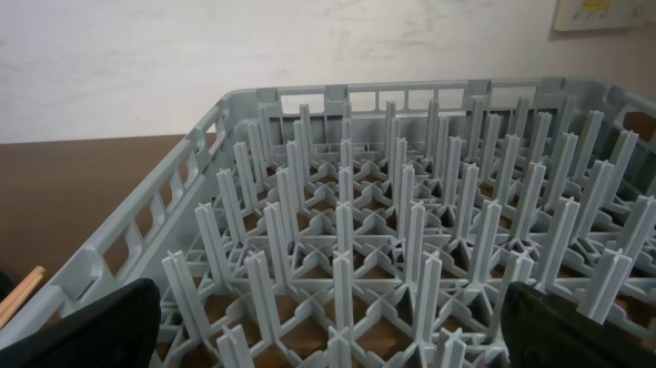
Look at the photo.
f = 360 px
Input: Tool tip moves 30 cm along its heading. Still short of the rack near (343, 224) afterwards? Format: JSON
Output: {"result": false}
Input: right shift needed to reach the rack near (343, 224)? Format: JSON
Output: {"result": true}
